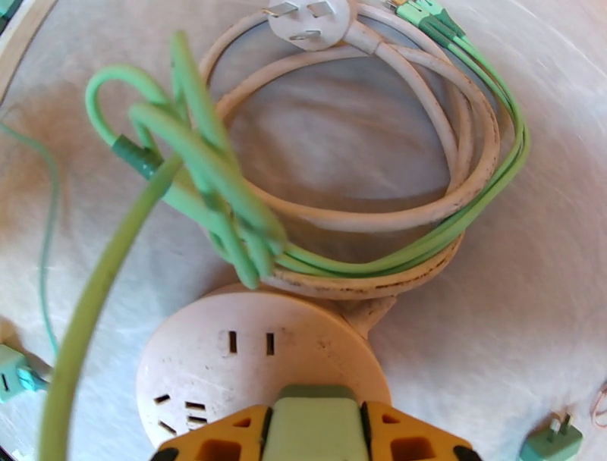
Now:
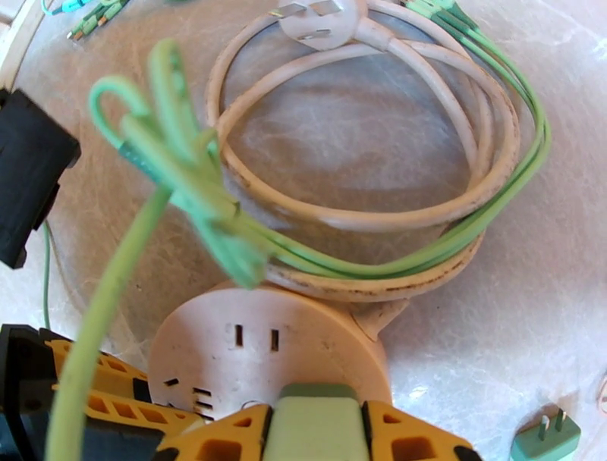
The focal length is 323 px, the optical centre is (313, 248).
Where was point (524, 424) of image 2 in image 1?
[535, 428]
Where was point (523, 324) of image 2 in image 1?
[547, 333]
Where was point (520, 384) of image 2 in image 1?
[537, 389]
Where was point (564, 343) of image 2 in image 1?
[573, 355]
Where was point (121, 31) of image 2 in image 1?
out of view
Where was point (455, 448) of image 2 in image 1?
on the gripper
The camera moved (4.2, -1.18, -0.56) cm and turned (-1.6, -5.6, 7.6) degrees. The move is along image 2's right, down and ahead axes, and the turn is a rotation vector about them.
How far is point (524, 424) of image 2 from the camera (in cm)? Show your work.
Same point in image 1: (535, 428)
Lens distortion: too large to triangulate
Depth by eye: about 12.7 cm
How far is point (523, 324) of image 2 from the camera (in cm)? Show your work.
Same point in image 1: (547, 333)
Lens distortion: too large to triangulate
Depth by eye: about 12.5 cm
